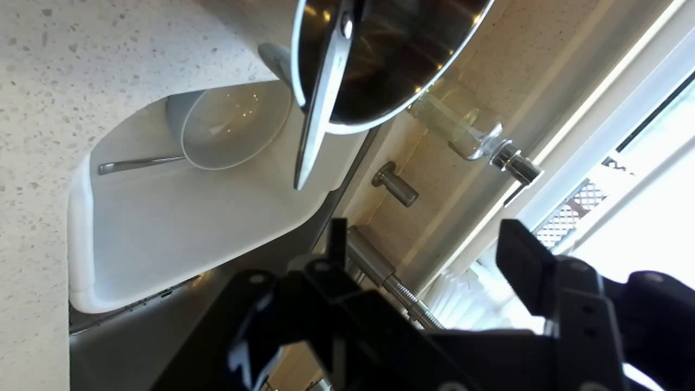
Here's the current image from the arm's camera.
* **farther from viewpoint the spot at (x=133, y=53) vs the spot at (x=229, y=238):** The spot at (x=229, y=238).
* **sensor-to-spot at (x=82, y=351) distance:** 73.2cm.
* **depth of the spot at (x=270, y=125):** 63.7cm.
